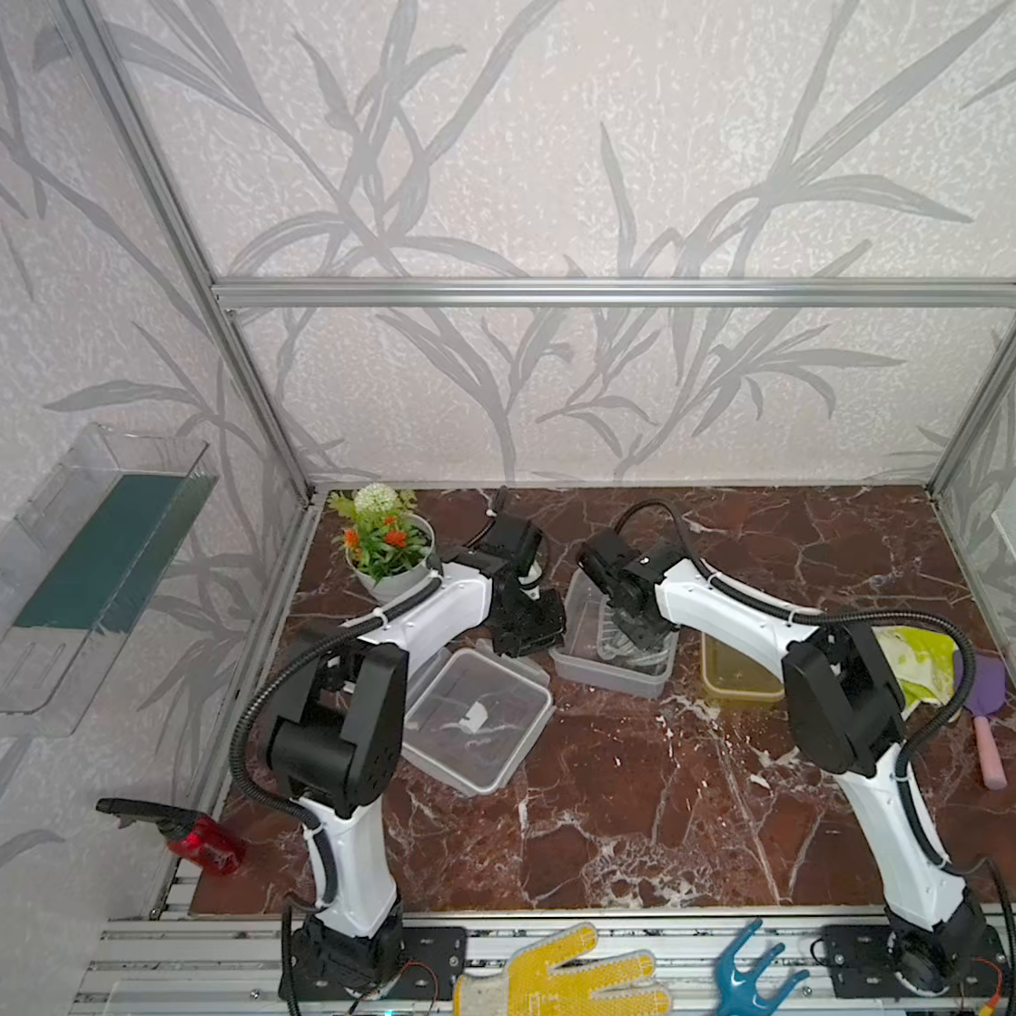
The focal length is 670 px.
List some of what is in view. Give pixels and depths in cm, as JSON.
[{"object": "clear lunch box lid", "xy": [478, 722], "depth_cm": 94.4}, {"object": "purple pink toy shovel", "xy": [986, 696], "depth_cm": 95.7}, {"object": "green artificial plant with flowers", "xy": [381, 537], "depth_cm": 94.3}, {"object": "red black spray bottle", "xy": [199, 841], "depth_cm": 75.1}]
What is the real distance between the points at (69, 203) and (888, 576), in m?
1.20
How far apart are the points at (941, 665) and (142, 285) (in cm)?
119.3
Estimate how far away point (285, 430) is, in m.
1.15
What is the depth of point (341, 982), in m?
0.68
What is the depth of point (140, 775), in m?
0.85
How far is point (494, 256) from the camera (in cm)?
93.8
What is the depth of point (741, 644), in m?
0.65
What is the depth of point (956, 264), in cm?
95.7
